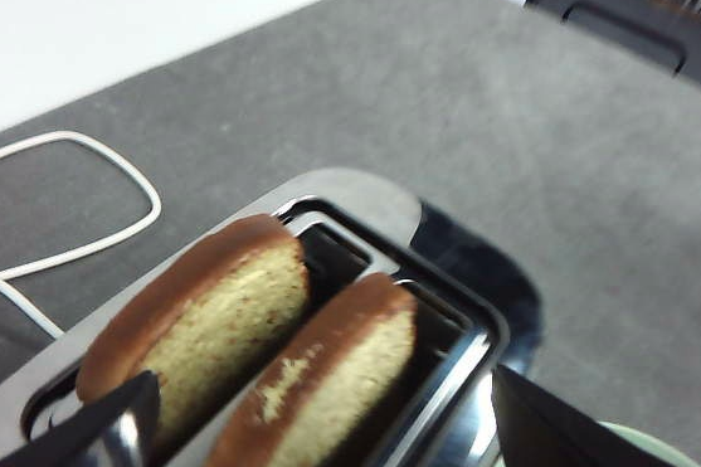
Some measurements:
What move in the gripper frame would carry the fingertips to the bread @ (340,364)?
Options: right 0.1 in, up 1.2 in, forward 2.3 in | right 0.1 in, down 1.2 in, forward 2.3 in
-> right 0.1 in, down 1.2 in, forward 2.3 in
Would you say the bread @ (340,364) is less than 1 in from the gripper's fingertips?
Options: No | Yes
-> No
